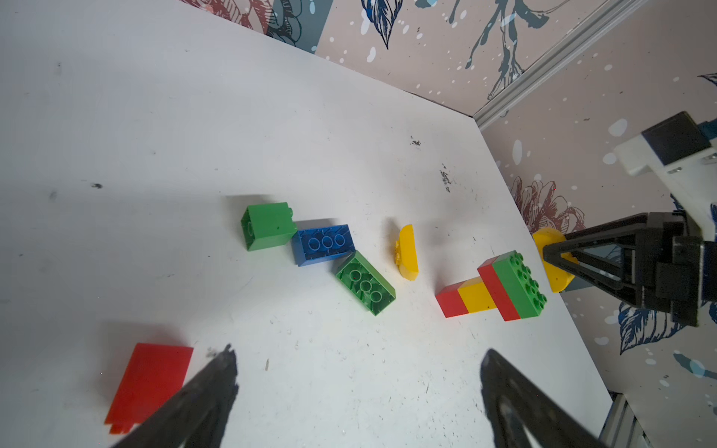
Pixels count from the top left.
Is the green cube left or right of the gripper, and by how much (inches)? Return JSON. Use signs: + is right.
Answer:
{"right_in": -3}
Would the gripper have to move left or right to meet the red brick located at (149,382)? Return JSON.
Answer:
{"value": "left"}
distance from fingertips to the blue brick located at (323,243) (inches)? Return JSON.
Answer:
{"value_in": 7}
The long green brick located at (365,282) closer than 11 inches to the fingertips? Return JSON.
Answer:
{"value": true}
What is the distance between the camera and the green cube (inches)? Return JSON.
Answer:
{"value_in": 9}
